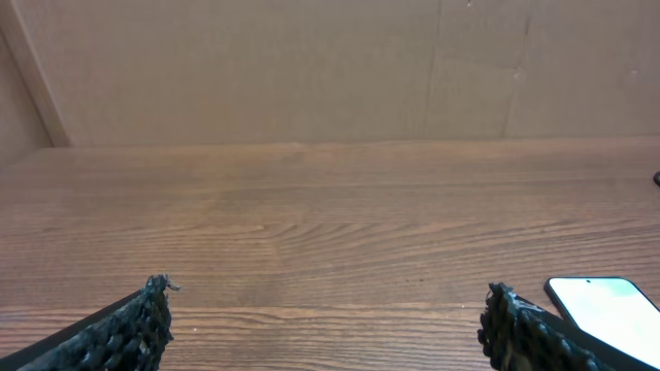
Is the phone positioned to the left or right of the gripper in this frame?
Right, no doubt.

Check the wrist cam and decide if the hand goes up or down to aim at the phone.
Down from the camera's view.

How far forward of the tool tip is the phone, along the tool axis? (Unit: mm)
Around 143 mm to go.

